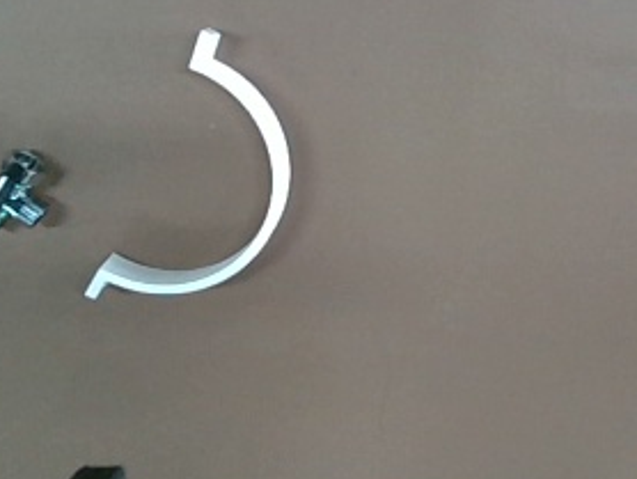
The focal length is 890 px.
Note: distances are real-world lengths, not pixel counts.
Operator: distance from the spot at pixel (376,289) to the spot at pixel (269,136)?
Robot: 12.7 centimeters
Operator: What is the distance between the camera and the spot at pixel (376,289)?
Robot: 61.1 centimeters
Operator: Work out how far the spot at pixel (468,147) is from the spot at pixel (411,383).
Robot: 17.2 centimeters
Operator: Kindly provide the distance between the spot at pixel (303,377) and the spot at pixel (441,179).
Robot: 17.0 centimeters
